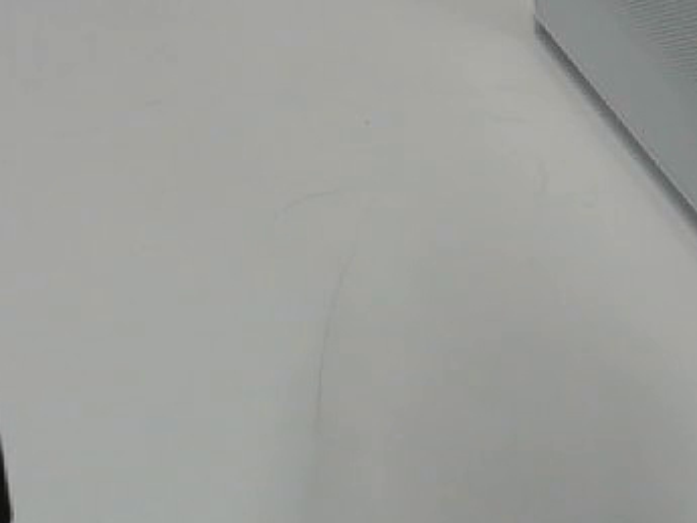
**Question:** Need depth of the point at x=201, y=261 from the camera.
**Answer:** Approximately 18 in.

**Question:** is the point at x=53, y=285 closer than 31 in to the camera
Yes or no?
**Answer:** Yes.

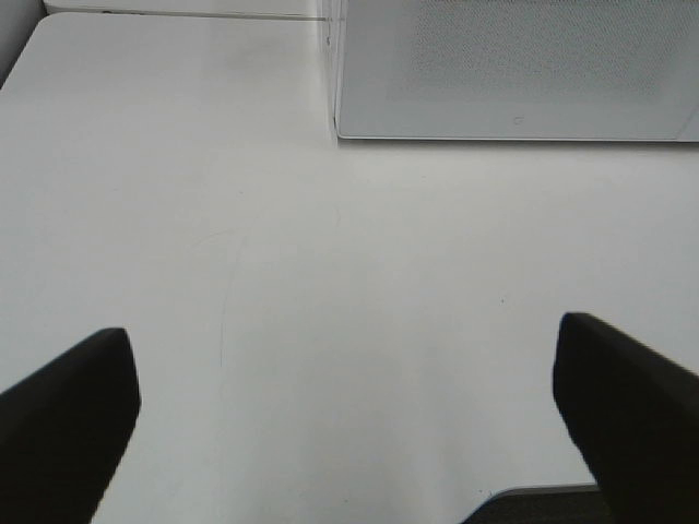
**Question:** Need depth of the point at x=102, y=80 from the camera.
**Answer:** Approximately 24 in.

**Question:** is the point at x=84, y=313 closer than 12 in to the camera
Yes or no?
**Answer:** No.

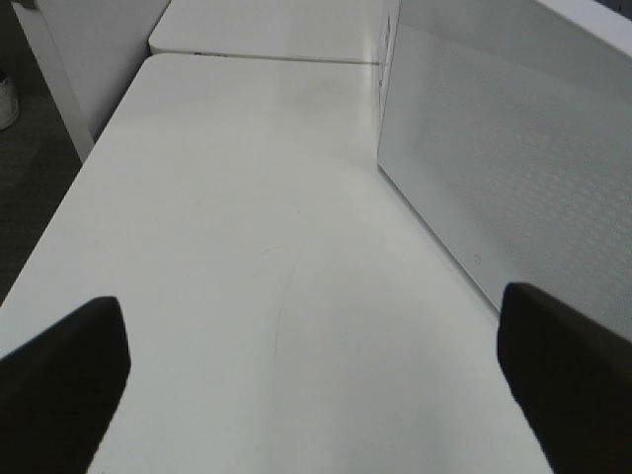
**Question:** Need depth of the point at x=47, y=48 from the camera.
**Answer:** Approximately 21 in.

**Question:** is the point at x=161, y=108 closer than 36 in to the camera
Yes or no?
**Answer:** Yes.

